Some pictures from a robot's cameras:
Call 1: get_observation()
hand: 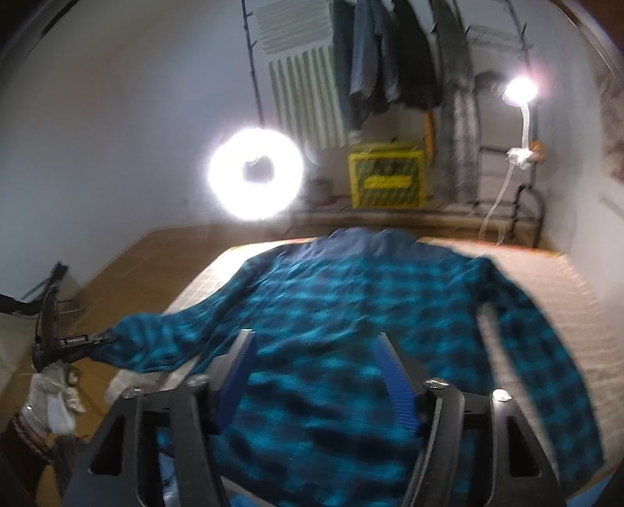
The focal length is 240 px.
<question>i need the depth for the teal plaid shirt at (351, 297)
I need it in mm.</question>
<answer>486 mm.</answer>
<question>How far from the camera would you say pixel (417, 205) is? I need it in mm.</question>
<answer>1086 mm.</answer>
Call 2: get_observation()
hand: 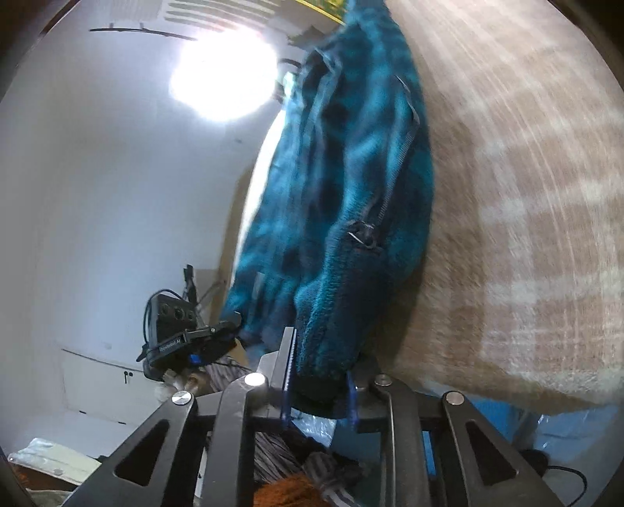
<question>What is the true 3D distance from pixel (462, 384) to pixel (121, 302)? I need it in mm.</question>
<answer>2872 mm.</answer>
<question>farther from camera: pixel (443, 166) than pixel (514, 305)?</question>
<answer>Yep.</answer>
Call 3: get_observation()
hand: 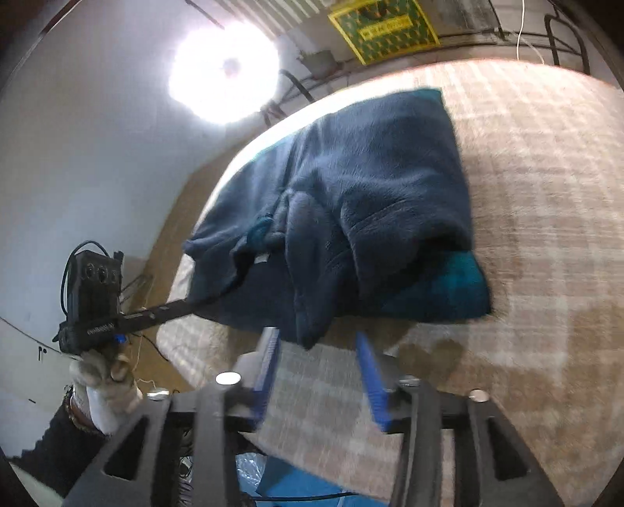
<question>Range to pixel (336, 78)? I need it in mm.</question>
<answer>877 mm.</answer>
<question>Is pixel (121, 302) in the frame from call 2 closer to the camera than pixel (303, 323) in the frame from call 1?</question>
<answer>Nope.</answer>
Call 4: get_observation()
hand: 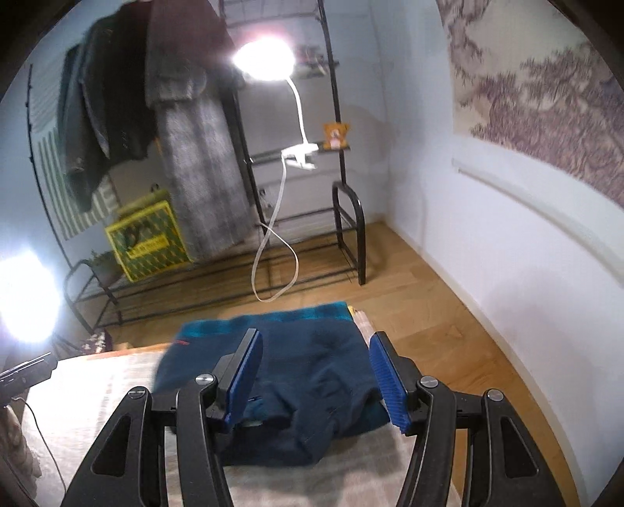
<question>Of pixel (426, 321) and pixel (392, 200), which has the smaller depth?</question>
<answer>Pixel (426, 321).</answer>
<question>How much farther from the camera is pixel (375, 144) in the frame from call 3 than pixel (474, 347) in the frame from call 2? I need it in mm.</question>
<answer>58 mm.</answer>
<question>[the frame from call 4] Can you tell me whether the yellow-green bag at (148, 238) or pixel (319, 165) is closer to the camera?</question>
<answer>The yellow-green bag at (148, 238).</answer>
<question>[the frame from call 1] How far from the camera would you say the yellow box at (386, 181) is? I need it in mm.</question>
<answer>1062 mm.</answer>
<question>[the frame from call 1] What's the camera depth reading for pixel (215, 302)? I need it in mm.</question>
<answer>575 mm.</answer>
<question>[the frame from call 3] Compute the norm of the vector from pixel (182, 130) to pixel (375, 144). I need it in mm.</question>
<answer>2546 mm.</answer>
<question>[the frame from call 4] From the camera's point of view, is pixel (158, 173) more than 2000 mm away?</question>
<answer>Nope.</answer>
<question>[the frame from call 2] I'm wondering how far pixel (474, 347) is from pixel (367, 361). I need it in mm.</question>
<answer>55 mm.</answer>
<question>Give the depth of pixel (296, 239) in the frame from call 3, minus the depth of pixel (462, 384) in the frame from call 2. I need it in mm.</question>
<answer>68 mm.</answer>
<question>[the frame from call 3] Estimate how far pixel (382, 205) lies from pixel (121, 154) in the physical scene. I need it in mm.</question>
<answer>2783 mm.</answer>
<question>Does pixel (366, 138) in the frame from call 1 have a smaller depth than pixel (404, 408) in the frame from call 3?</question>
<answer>Nope.</answer>
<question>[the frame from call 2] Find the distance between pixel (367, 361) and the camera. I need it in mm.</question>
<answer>93 mm.</answer>
